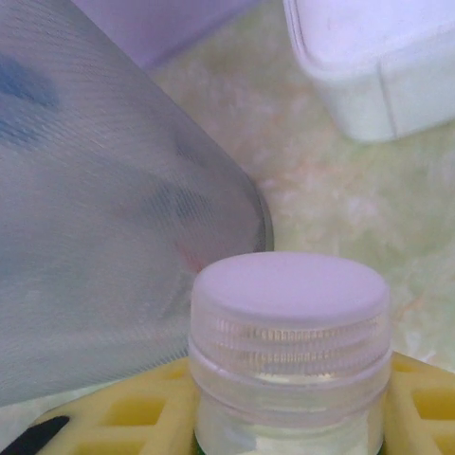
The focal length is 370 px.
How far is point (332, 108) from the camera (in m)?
0.285
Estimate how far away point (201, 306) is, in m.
0.065
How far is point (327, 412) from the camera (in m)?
0.058
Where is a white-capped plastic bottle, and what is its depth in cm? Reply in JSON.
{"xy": [290, 340], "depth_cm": 5.7}
